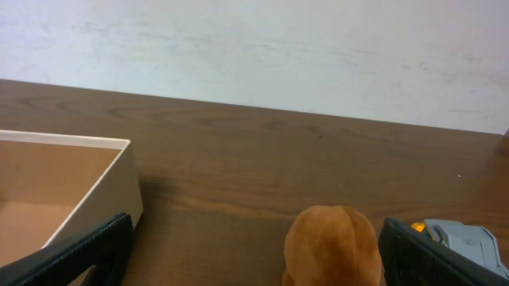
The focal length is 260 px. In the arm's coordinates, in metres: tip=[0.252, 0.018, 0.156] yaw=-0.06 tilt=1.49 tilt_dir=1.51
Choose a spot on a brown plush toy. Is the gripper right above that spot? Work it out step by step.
Brown plush toy: pixel (331, 246)
Going straight down, the gripper lands: below the picture
Offset right in the picture ≈ 0.064 m
Offset up in the picture ≈ 0.069 m
Picture right, in the arm's axes = (cos(yaw), sin(yaw)) = (cos(-0.06), sin(-0.06)) = (0.998, -0.060)
Picture up, in the arm's axes = (-sin(yaw), cos(yaw)) = (0.060, 0.998)
Move = offset right × picture right + offset up × picture up = 0.064 × (0.998, -0.060) + 0.069 × (0.060, 0.998) = (0.068, 0.065) m
Target = tip + move = (0.252, 0.018) + (0.068, 0.065) = (0.320, 0.083) m
Distance to move = √(0.068² + 0.065²) = 0.094 m
Lined up (within 0.02 m)? 0.094 ≥ 0.02, so no
